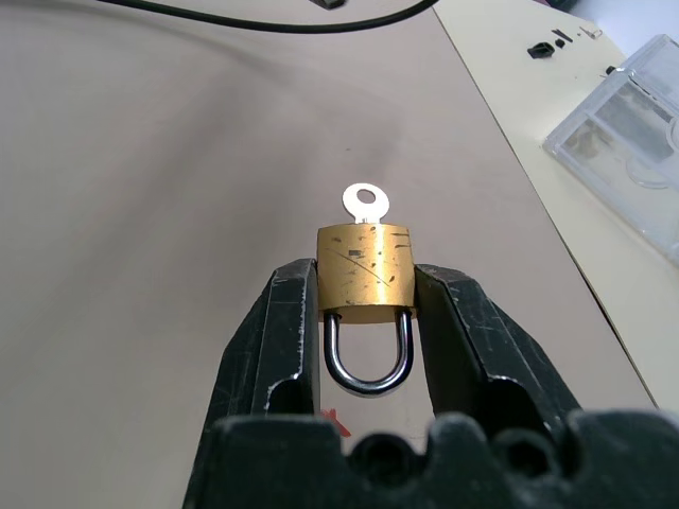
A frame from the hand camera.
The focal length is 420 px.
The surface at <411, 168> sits 11 inches from the camera.
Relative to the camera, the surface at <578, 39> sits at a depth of 24 inches.
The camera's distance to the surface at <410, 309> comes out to 4 inches.
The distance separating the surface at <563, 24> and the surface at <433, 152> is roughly 19 inches.
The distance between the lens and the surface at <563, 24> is 25 inches.
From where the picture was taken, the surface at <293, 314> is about 3 inches away.
